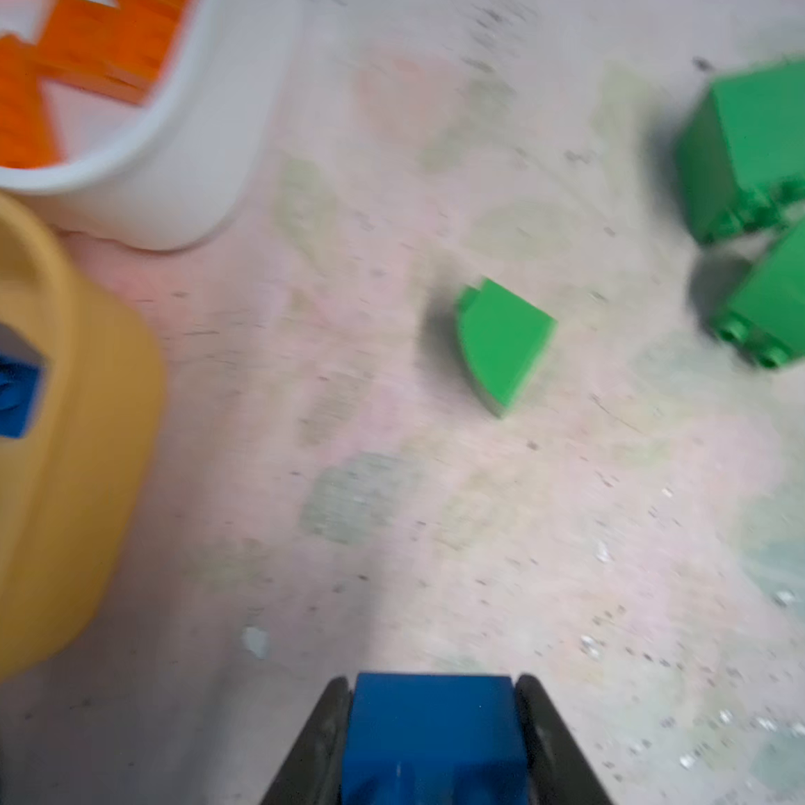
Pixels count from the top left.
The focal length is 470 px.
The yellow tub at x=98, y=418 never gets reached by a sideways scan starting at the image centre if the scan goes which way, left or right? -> right
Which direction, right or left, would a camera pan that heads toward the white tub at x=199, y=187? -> left
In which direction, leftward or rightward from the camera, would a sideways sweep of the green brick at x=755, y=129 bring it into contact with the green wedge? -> leftward
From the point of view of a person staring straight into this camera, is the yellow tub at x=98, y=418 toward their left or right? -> right
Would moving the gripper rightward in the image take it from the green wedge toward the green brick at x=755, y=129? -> yes
